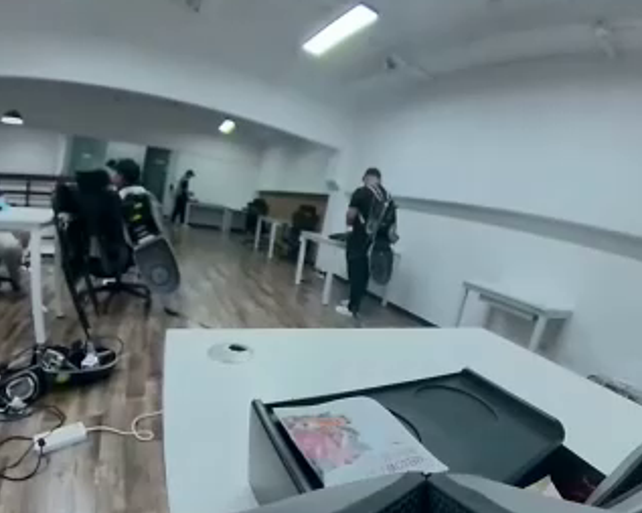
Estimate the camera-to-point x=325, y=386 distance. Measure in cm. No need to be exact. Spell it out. thirty-eight centimetres
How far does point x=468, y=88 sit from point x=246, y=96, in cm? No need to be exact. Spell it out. two hundred seventy-one centimetres
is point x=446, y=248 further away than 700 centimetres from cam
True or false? false
